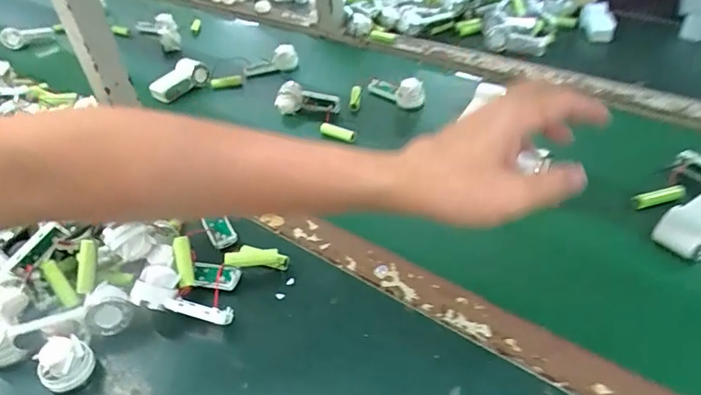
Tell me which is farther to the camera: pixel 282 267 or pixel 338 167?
pixel 282 267

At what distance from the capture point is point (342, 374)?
1.334 ft

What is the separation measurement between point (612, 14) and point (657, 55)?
103mm

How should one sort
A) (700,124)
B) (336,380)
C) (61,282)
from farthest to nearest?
1. (700,124)
2. (61,282)
3. (336,380)

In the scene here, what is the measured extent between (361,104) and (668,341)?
0.525 metres

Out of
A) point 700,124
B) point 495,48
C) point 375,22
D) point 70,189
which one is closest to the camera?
point 70,189

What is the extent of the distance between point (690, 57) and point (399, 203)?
2.321 feet

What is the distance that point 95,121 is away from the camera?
12.97 inches

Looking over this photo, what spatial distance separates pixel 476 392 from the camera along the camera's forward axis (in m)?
0.380

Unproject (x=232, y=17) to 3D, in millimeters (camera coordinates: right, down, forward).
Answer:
(-293, -449, 1203)

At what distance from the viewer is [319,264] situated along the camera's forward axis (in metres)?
0.502

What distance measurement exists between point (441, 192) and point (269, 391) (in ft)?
0.741

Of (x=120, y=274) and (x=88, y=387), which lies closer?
(x=88, y=387)

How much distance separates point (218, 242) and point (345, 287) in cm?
15.3

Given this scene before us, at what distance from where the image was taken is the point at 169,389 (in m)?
0.405

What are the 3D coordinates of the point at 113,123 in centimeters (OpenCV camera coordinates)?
(-16.2, -5.1, 33.1)

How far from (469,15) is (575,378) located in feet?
2.203

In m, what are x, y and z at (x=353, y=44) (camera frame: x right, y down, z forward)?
(0.006, -0.310, 0.976)

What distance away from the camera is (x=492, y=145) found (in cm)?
30.9

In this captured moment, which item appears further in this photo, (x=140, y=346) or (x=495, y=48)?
(x=495, y=48)

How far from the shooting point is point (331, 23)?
106.4 cm

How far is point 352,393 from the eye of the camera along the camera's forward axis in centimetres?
39.3

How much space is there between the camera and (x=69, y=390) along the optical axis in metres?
0.406
